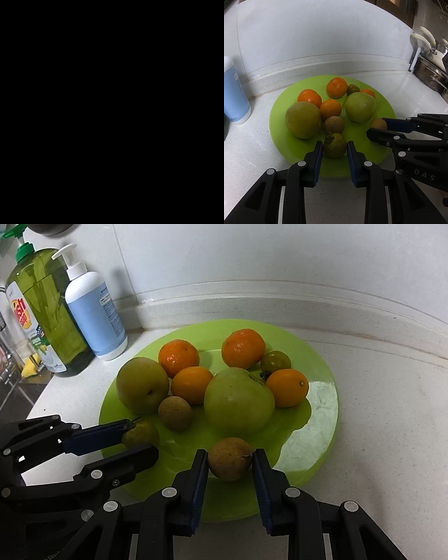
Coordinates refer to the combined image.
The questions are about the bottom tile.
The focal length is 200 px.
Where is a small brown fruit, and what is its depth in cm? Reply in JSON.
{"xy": [230, 458], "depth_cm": 10.8}
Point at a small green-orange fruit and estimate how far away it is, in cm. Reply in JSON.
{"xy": [141, 432], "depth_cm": 13.1}
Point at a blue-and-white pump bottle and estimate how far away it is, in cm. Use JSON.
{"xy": [95, 311], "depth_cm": 19.4}
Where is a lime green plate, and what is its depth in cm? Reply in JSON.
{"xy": [317, 405], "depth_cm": 14.9}
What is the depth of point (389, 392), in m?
0.17
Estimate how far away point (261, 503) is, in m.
0.08
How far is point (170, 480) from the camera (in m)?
0.13
